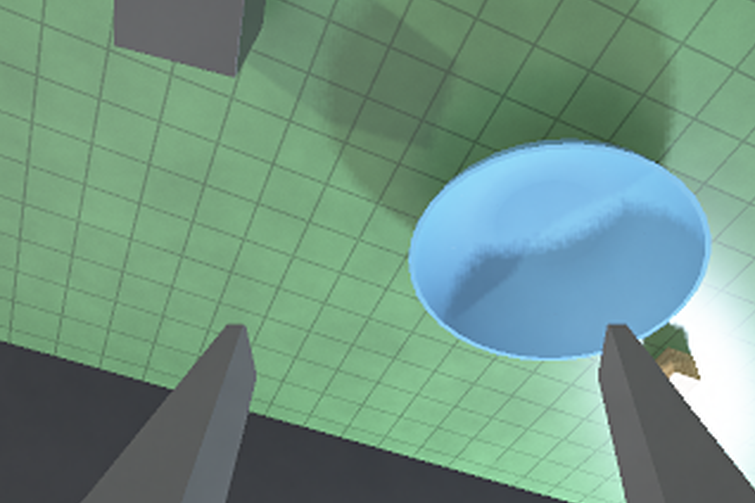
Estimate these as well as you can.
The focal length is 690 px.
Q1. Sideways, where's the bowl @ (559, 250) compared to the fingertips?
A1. 8.0 centimeters right

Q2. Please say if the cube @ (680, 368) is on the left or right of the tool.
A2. Right

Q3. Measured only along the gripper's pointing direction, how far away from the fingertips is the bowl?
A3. Roughly 24.8 centimeters

